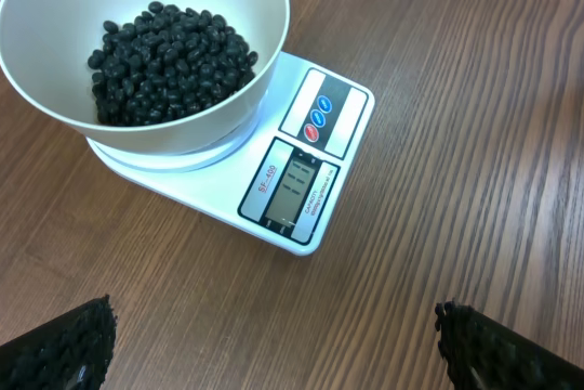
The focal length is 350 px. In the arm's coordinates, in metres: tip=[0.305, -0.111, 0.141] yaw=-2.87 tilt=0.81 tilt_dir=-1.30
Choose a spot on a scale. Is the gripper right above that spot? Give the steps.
Scale: pixel (261, 180)
Going straight down, the gripper lands at: (283, 323)
Error right in the image ≈ -0.018 m
Error up in the image ≈ 0.097 m
Image right, in the arm's axes = (cos(yaw), sin(yaw)) = (cos(-2.87), sin(-2.87)) = (-0.963, -0.268)
Image up, in the arm's axes = (-sin(yaw), cos(yaw)) = (0.268, -0.963)
Move = error right * image right + error up * image up = -0.018 * (-0.963, -0.268) + 0.097 * (0.268, -0.963) = (0.043, -0.089) m
Goal = tip + move = (0.305, -0.111) + (0.043, -0.089) = (0.348, -0.200) m
Distance to move = sqrt(0.043^2 + (-0.089)^2) = 0.099 m
Lined up (within 0.02 m)? 0.099 >= 0.02, so no
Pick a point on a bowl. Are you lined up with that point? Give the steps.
Bowl: pixel (50, 31)
Going straight down, the gripper lands at: (283, 323)
Error right in the image ≈ -0.157 m
Error up in the image ≈ 0.179 m
Image right, in the arm's axes = (cos(yaw), sin(yaw)) = (cos(-2.87), sin(-2.87)) = (-0.963, -0.268)
Image up, in the arm's axes = (-sin(yaw), cos(yaw)) = (0.268, -0.963)
Move = error right * image right + error up * image up = -0.157 * (-0.963, -0.268) + 0.179 * (0.268, -0.963) = (0.199, -0.130) m
Goal = tip + move = (0.305, -0.111) + (0.199, -0.130) = (0.504, -0.241) m
Distance to move = sqrt(0.199^2 + (-0.130)^2) = 0.238 m
Lined up (within 0.02 m)? 0.238 >= 0.02, so no
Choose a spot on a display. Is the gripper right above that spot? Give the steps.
Display: pixel (300, 172)
Going straight down, the gripper lands at: (283, 323)
Error right in the image ≈ 0.011 m
Error up in the image ≈ 0.106 m
Image right, in the arm's axes = (cos(yaw), sin(yaw)) = (cos(-2.87), sin(-2.87)) = (-0.963, -0.268)
Image up, in the arm's axes = (-sin(yaw), cos(yaw)) = (0.268, -0.963)
Move = error right * image right + error up * image up = 0.011 * (-0.963, -0.268) + 0.106 * (0.268, -0.963) = (0.018, -0.105) m
Goal = tip + move = (0.305, -0.111) + (0.018, -0.105) = (0.323, -0.216) m
Distance to move = sqrt(0.018^2 + (-0.105)^2) = 0.107 m
Lined up (within 0.02 m)? 0.107 >= 0.02, so no
